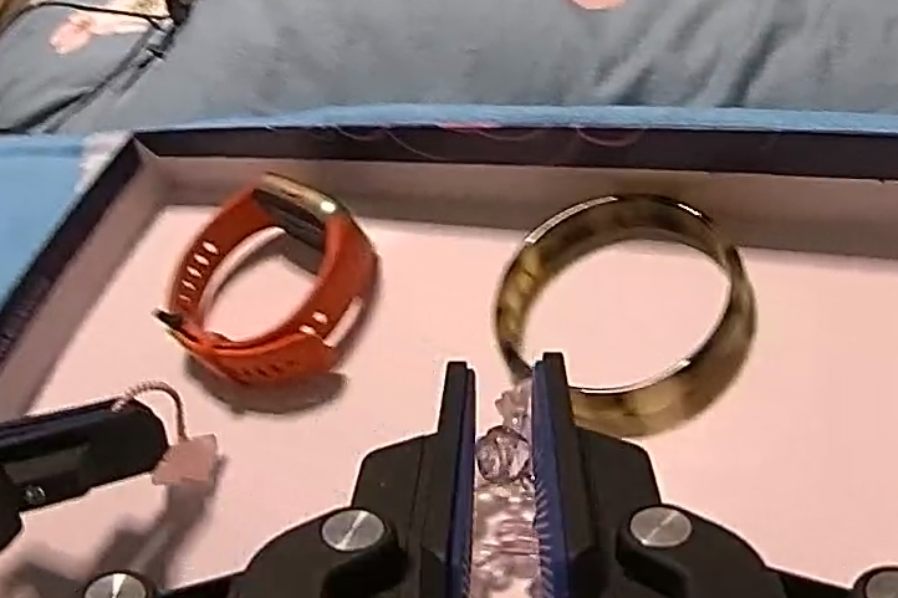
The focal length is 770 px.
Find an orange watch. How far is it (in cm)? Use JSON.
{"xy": [302, 348], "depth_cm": 19.5}
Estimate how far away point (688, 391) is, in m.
0.159
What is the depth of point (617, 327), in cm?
18.1
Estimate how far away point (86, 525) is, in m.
0.190
